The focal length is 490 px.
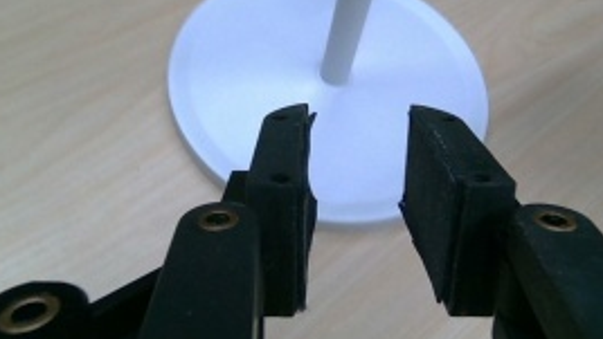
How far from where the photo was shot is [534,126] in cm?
32.7

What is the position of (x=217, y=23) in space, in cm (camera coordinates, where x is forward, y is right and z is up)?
(32.6, -5.6, 9.8)

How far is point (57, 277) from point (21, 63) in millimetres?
142

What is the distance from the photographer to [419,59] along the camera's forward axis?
1.089 feet

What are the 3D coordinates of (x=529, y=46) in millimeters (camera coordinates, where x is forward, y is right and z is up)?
(367, 178, 96)

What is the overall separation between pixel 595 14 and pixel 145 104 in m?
0.369

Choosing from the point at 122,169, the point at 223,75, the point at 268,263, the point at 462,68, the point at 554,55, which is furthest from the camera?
the point at 554,55

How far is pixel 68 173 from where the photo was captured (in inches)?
10.83

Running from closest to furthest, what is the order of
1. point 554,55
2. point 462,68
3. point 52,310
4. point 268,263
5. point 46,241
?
point 52,310 → point 268,263 → point 46,241 → point 462,68 → point 554,55

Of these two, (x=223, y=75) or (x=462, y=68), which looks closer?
(x=223, y=75)

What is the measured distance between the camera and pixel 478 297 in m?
0.088

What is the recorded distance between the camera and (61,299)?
0.210 ft

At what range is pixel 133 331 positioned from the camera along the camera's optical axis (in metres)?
0.071

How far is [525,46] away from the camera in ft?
1.201

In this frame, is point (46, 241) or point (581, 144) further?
point (581, 144)

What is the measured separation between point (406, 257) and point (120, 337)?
22.0 cm

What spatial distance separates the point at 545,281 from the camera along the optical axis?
6.5 centimetres

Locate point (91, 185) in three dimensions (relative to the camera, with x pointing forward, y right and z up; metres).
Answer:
(0.273, -0.115, -0.008)

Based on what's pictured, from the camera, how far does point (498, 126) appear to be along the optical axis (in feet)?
1.062

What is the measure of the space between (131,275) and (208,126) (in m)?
0.091

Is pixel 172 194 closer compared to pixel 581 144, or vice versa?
pixel 172 194

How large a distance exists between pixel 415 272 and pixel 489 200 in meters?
0.197

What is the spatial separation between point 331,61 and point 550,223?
234 mm
